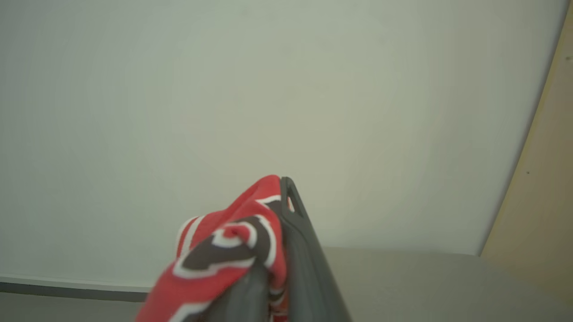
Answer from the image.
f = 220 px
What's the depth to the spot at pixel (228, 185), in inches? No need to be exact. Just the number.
28
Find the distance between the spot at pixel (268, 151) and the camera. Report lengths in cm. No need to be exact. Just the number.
72
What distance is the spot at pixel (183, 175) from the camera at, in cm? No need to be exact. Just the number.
69
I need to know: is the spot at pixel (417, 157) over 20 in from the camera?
Yes.
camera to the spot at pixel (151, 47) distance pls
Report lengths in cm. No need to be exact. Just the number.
58
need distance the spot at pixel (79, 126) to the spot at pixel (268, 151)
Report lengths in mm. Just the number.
541
